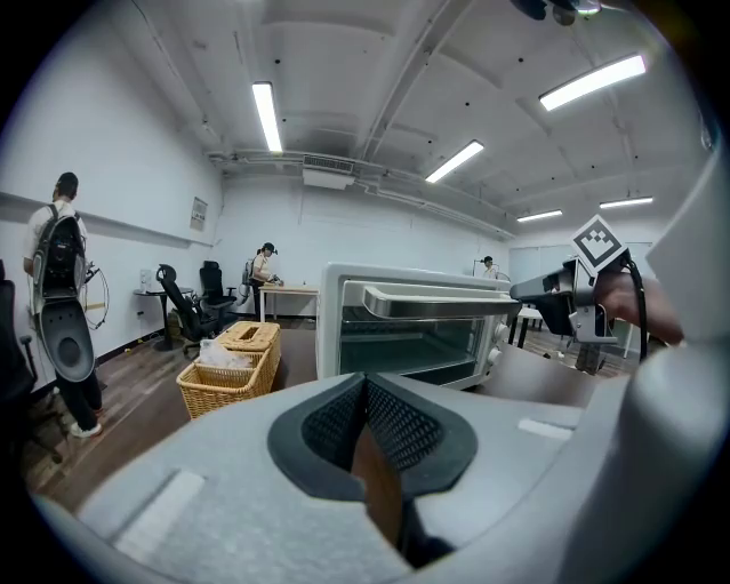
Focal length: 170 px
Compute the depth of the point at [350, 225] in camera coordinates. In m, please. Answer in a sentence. The range from the camera to the point at [350, 225] is 3.587 m.
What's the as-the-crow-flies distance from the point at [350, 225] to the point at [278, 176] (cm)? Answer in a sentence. The segment joining the point at [350, 225] and the point at [278, 176] has a length of 194.1 cm.
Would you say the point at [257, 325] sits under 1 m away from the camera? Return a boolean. True
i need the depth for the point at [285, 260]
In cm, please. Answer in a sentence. Measured from the camera, the point at [285, 260] is 330.5 cm away.
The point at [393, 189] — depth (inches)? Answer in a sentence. The distance from the camera to the point at [393, 189] is 139.3 in.
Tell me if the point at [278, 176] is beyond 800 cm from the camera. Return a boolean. False
